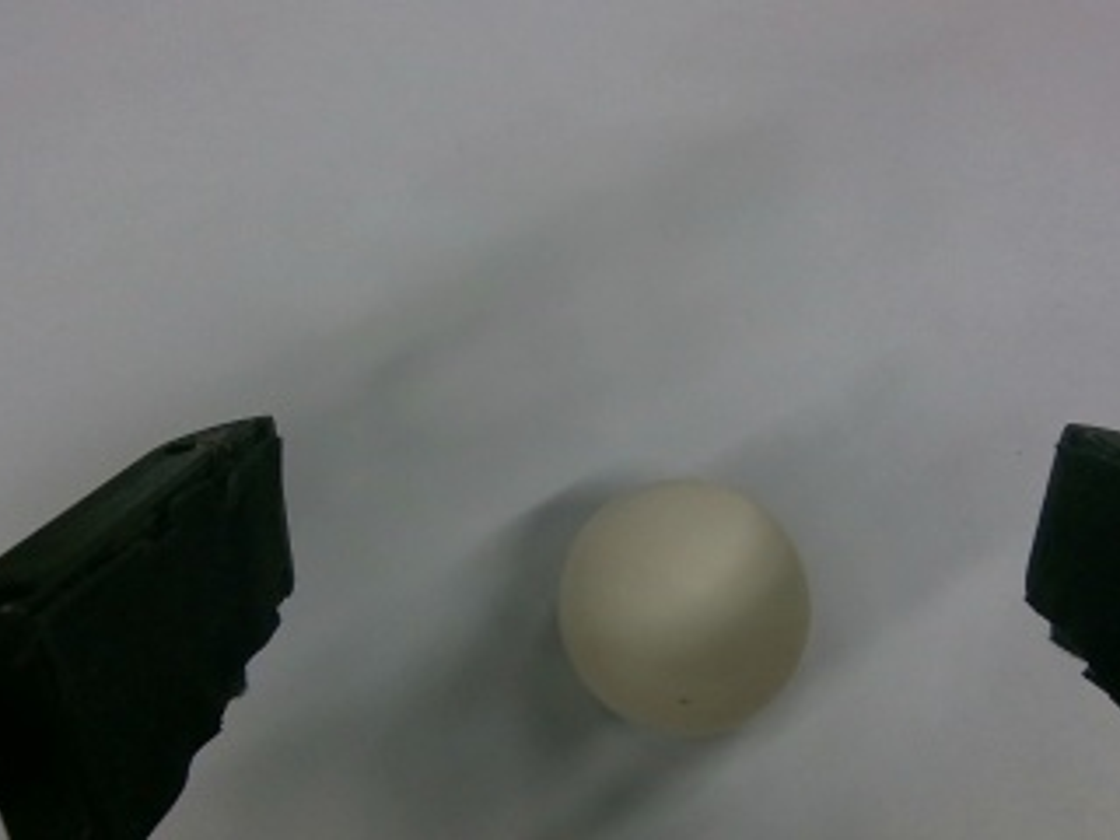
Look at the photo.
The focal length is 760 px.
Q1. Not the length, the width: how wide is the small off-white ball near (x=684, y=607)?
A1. ~0.037 m

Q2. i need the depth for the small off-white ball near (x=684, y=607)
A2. ~0.106 m

